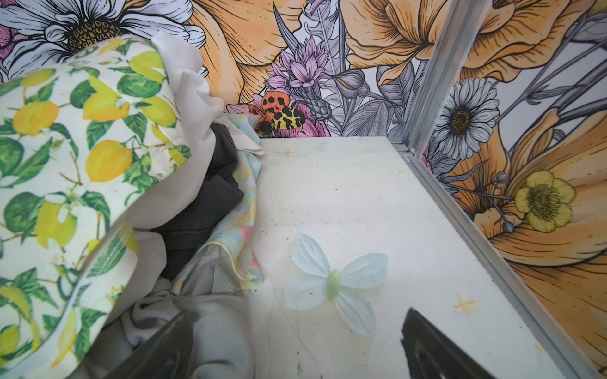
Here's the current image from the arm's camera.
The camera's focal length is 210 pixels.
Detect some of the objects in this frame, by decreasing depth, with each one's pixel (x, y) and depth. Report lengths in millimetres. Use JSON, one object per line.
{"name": "black folded cloth", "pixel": [219, 193], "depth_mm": 219}
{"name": "light blue butterfly", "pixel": [307, 292], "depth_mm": 205}
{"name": "pastel patterned cloth", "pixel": [230, 236], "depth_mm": 185}
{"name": "gray cloth", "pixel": [222, 347], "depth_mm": 146}
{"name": "lemon print fabric", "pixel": [83, 137], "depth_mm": 116}

